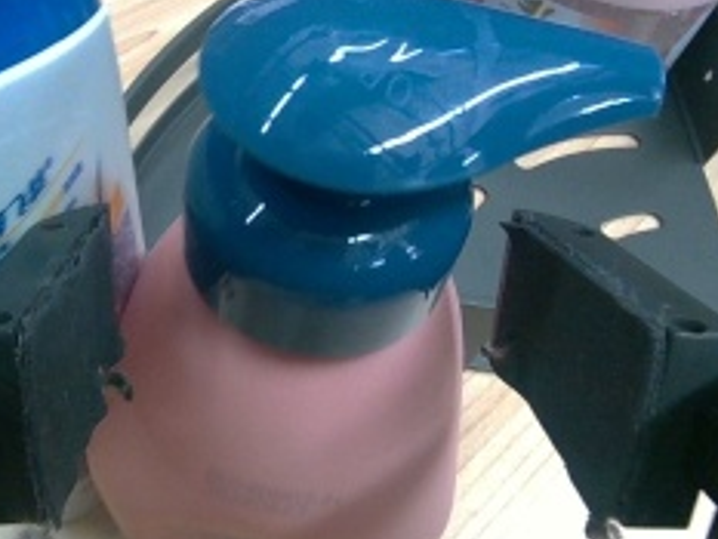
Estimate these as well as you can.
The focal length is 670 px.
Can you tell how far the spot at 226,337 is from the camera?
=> 0.086 m
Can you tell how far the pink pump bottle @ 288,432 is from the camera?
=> 0.091 m
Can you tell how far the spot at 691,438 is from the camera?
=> 0.079 m
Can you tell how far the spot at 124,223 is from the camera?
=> 0.099 m
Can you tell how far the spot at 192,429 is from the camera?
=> 0.094 m
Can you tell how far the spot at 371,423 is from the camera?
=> 0.093 m
